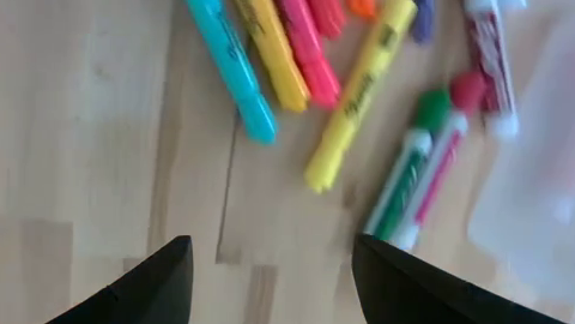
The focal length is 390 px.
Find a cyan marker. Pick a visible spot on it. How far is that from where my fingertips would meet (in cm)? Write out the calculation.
Where the fingertips would meet: pixel (280, 255), depth ≈ 10.9 cm
Cyan marker: pixel (225, 55), depth ≈ 20.5 cm
Forward = object depth − fingertip depth = 20.5 − 10.9 = 9.6 cm
Right of the fingertips ≈ -1.9 cm
Down from the fingertips ≈ -8.9 cm
Straight-line distance = √(forward² + right² + down²) = √(9.6² + (-1.9)² + (-8.9)²) = 13.2 cm
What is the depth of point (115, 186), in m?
0.225
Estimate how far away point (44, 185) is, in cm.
21.8
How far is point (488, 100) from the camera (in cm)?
24.9
